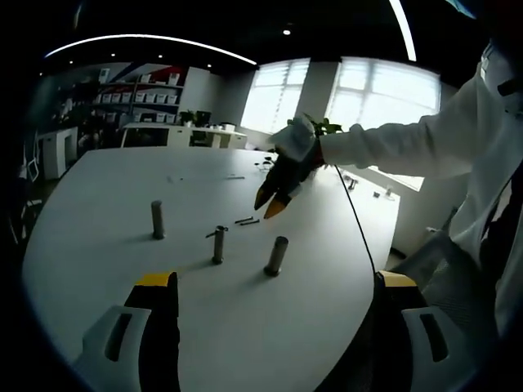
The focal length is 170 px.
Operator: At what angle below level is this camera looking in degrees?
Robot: 22 degrees
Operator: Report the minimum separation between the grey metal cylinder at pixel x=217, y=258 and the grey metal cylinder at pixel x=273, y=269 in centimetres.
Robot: 6.6 cm
